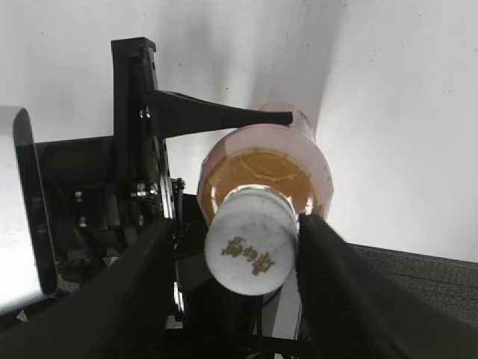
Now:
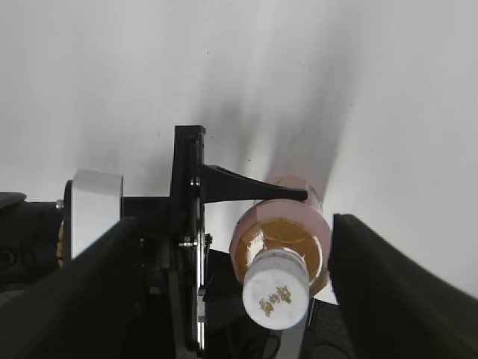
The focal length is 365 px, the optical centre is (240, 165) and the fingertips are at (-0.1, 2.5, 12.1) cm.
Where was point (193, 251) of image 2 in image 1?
[152, 201]
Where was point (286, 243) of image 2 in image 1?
[265, 180]
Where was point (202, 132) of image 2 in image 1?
[149, 47]
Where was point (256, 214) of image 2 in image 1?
[225, 147]
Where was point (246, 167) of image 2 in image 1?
[224, 96]
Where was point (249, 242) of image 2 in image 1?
[217, 183]
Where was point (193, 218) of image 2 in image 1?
[146, 160]
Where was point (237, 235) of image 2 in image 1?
[203, 175]
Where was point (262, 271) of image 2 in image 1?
[231, 217]
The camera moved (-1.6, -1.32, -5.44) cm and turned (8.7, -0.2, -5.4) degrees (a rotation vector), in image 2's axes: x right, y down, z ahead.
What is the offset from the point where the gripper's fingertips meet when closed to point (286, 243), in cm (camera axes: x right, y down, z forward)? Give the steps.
In image 1: (265, 180)
Lens distortion: small
Without the rotation = (265, 180) rotated by (-8.7, 0.2, 5.4) degrees = (263, 239)
Disparity in x = 263 - 286 = -23 px
Pixels from centre = 263 - 240 = 23 px
Depth = (focal length * move right - pixels from centre * move ahead) / disparity = (365 * (-1.6) - 23 * (-5.44)) / (-23) = (-584 - (-125.12)) / (-23) = -458.88 / (-23) = 20.0 cm
Right of the camera = (x - centre x) * depth / focal length = (286 - 240) * 20.0 / 365 = 2.5 cm
Down from the camera = (y - centre y) * depth / focal length = (243 - 165) * 20.0 / 365 = 4.3 cm
Offset = (right, down, depth) - fingertips = (2.5, 4.3, 20.0) - (-0.1, 2.5, 12.1) = (2.6, 1.8, 7.9) cm
Between the fingers? no
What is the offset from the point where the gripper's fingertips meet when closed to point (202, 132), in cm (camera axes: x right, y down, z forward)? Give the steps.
In image 1: (149, 47)
Lens distortion: small
Without the rotation = (149, 47) rotated by (-8.7, 0.2, 5.4) degrees = (162, 98)
Disparity in x = 162 - 202 = -40 px
Pixels from centre = 162 - 240 = -78 px
Depth = (focal length * move right - pixels from centre * move ahead) / disparity = (365 * (-1.6) - (-78) * (-5.44)) / (-40) = (-584 - 424.32) / (-40) = -1008.32 / (-40) = 25.2 cm
Right of the camera = (x - centre x) * depth / focal length = (202 - 240) * 25.2 / 365 = -2.6 cm
Down from the camera = (y - centre y) * depth / focal length = (132 - 165) * 25.2 / 365 = -2.3 cm
Offset = (right, down, depth) - fingertips = (-2.6, -2.3, 25.2) - (-0.1, 2.5, 12.1) = (-2.5, -4.8, 13.1) cm
Between the fingers? no
